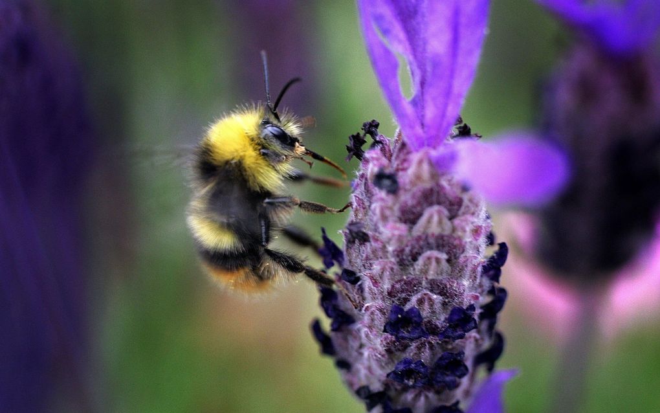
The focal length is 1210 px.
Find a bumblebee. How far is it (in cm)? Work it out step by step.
Pixel: (252, 196)
Edges: (246, 291), (262, 52)
Apparent span = √((262 − 246)² + (291 − 52)²) = 240 px
Real span ≈ 1.5 cm
Depth = focal length × real span / apparent span = 1210 × 1.5 / 240 = 7.6 cm
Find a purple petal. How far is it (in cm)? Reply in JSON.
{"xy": [508, 167], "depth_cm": 5.6}
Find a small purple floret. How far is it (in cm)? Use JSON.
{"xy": [409, 373], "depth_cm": 6.3}
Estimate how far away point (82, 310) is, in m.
0.09
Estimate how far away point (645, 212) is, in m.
0.09
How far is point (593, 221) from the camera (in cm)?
9.0
